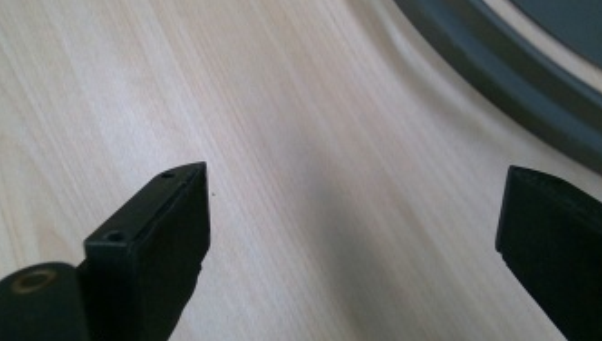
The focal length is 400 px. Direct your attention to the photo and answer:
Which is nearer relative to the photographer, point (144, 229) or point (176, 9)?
point (144, 229)

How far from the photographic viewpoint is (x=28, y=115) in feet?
0.543

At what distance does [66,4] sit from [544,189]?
190 millimetres

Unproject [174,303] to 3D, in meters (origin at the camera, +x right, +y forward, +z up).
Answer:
(-0.025, 0.079, -0.026)

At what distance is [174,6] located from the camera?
0.163m

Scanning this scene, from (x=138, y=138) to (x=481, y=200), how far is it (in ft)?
0.440

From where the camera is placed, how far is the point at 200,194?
9.2 centimetres

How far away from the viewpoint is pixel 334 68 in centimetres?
15.3

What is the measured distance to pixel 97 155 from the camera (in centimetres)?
16.1

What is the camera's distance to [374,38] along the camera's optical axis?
152 mm

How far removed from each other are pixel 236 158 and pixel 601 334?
0.399 feet

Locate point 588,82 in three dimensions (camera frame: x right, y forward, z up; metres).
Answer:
(0.107, 0.141, 0.033)

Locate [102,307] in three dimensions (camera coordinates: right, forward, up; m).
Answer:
(-0.033, 0.067, -0.023)

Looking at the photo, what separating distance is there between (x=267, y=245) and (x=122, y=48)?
0.101 metres

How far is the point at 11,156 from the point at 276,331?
0.421 ft

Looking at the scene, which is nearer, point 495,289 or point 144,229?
point 144,229

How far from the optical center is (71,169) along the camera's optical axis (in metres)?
0.161

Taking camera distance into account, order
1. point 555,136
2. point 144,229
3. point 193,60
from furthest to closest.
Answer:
point 193,60, point 555,136, point 144,229

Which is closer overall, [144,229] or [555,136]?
[144,229]

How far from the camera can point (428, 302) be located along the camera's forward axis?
142mm

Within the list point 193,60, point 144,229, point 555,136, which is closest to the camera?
point 144,229

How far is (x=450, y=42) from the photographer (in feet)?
0.446

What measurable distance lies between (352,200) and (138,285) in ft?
0.310
